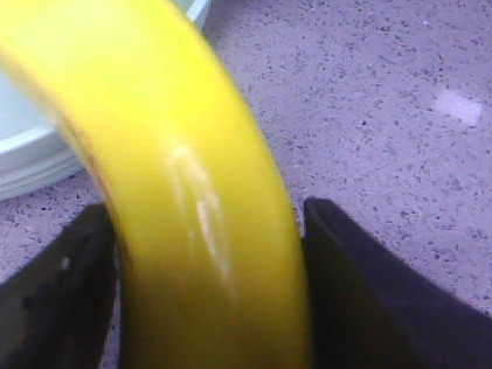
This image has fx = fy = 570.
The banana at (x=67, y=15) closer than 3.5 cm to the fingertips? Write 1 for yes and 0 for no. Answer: 0
